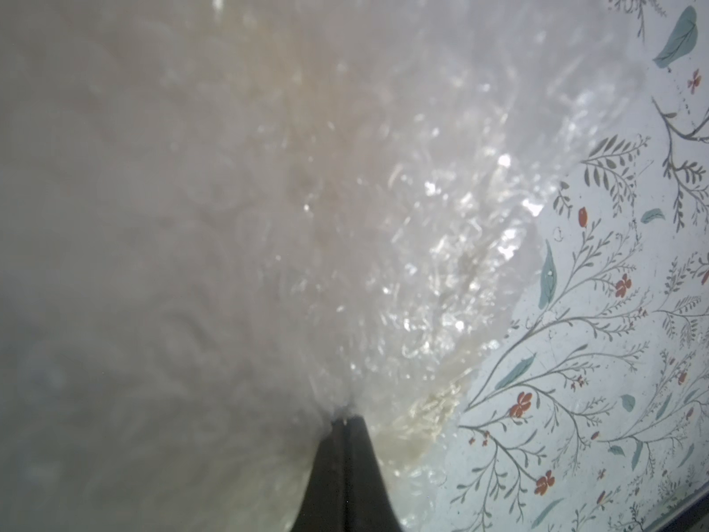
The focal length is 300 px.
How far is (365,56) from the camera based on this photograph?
73mm

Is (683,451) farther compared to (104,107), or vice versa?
(683,451)

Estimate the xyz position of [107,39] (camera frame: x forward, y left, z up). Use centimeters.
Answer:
(6.0, 5.0, 4.3)

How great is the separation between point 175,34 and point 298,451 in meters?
0.113

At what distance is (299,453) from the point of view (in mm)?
101

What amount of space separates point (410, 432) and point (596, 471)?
177mm

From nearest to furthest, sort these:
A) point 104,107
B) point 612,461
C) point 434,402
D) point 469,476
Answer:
point 104,107 → point 434,402 → point 469,476 → point 612,461

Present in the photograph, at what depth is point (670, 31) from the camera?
0.411 ft

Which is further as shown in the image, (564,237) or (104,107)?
(564,237)

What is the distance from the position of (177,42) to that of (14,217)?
4.8 centimetres

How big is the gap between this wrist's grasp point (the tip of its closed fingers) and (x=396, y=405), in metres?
0.023

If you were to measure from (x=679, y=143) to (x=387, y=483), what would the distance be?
208 millimetres

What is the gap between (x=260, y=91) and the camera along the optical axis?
0.227 ft

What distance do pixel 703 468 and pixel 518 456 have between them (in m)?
0.269

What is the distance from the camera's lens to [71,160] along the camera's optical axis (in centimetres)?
6.3

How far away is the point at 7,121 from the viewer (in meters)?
0.059

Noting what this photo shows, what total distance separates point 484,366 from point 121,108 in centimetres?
15.2

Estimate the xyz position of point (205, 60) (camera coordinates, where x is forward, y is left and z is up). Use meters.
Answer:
(0.065, 0.033, 0.042)

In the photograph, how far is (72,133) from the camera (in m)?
0.062

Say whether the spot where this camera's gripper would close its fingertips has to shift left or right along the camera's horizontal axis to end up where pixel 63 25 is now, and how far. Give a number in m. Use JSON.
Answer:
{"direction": "left", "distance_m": 0.058}

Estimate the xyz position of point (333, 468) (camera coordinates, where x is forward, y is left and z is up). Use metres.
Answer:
(0.072, 0.005, -0.046)

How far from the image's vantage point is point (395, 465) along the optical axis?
0.411ft

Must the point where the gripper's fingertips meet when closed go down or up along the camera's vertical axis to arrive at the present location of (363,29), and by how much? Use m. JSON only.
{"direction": "up", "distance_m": 0.103}

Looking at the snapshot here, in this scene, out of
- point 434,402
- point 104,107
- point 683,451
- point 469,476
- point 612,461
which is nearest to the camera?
point 104,107

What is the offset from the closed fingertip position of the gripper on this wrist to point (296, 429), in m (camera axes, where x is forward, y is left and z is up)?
(0.002, 0.020, 0.000)

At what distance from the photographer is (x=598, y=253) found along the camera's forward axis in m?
0.145

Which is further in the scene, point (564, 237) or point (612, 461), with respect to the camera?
point (612, 461)
